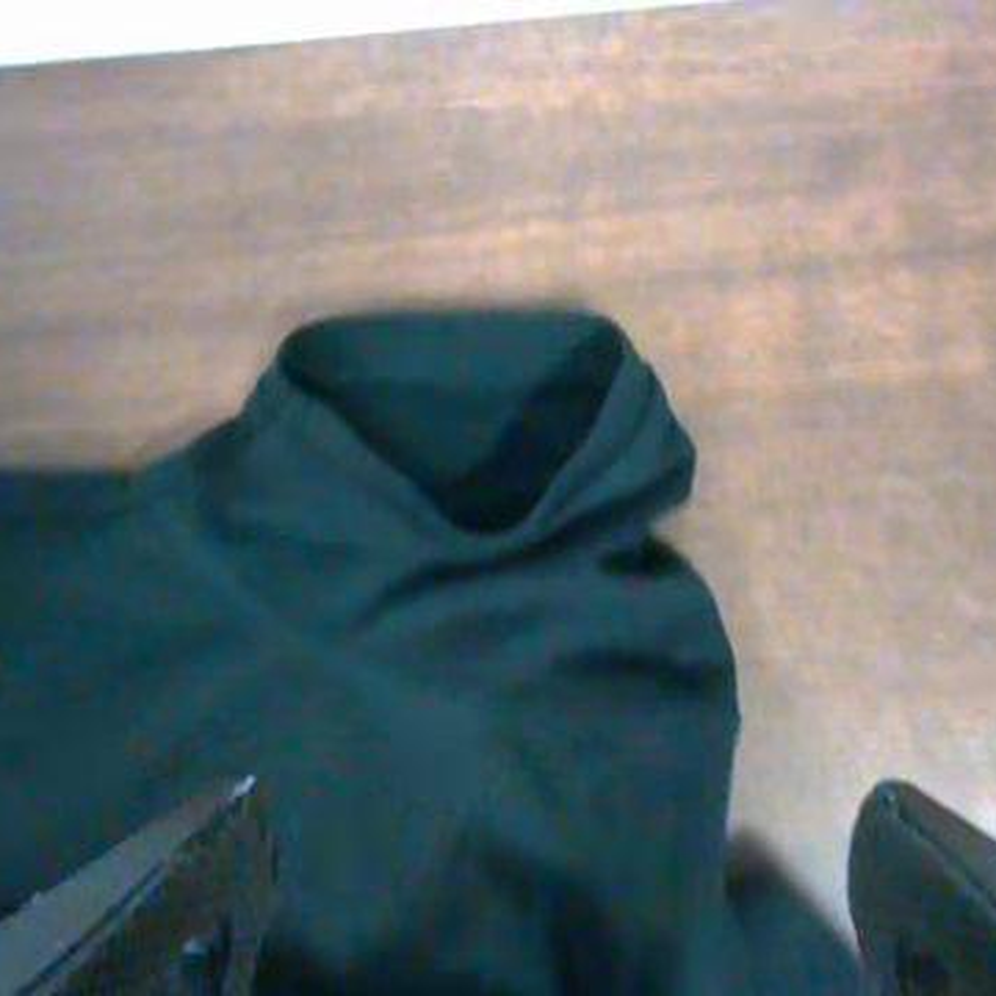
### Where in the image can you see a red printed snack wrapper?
The camera can't see the red printed snack wrapper from here.

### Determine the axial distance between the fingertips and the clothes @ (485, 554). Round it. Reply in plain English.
For the fingertips to be even with the clothes @ (485, 554), the arm must advance 17cm.

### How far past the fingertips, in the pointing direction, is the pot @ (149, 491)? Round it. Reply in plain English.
I don't see any pot in this image.

